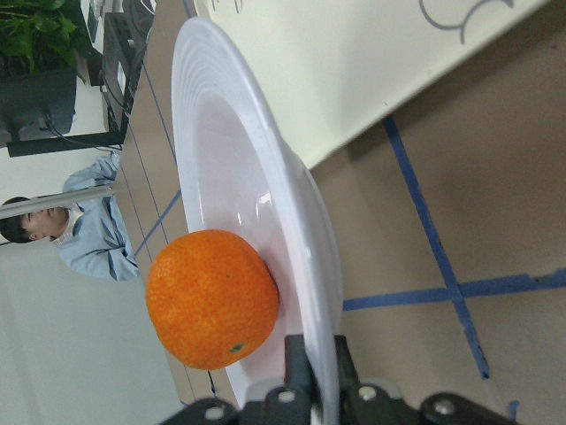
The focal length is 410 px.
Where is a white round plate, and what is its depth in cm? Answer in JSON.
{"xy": [246, 186], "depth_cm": 22.3}
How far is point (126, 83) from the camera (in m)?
0.95
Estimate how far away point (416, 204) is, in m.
0.28
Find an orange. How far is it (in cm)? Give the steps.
Pixel: (210, 291)
Endpoints: (180, 238), (240, 357)
Apparent size = sqrt((240 - 180)**2 + (357 - 238)**2) = 133 px
Physical size ~ 6.0 cm
Distance = focal length * physical size / apparent size = 410 * 6.0 / 133 = 18.5 cm
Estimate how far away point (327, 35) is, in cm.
30.9
